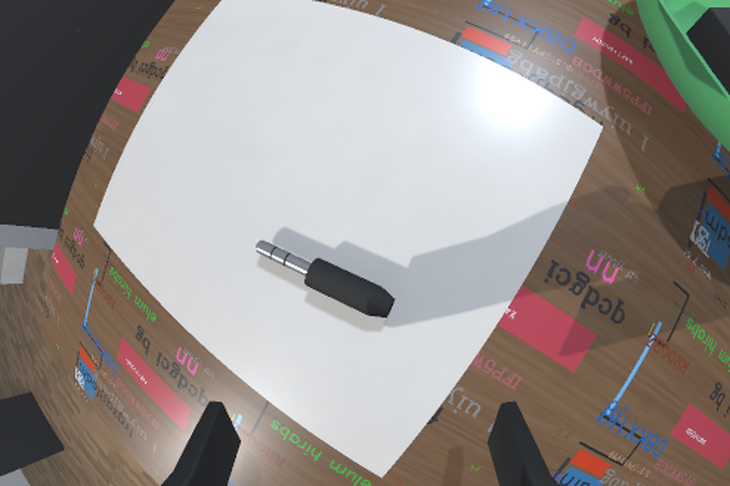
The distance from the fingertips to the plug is 0.06 metres.
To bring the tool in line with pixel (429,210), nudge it right.
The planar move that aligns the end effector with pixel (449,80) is 0.04 metres right and 0.11 metres up.
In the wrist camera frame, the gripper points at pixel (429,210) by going up.
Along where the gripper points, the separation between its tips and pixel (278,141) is 0.10 metres.
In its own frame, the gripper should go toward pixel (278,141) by 0.04 metres left and 0.08 metres up.
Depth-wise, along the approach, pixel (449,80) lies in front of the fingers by 0.10 metres.
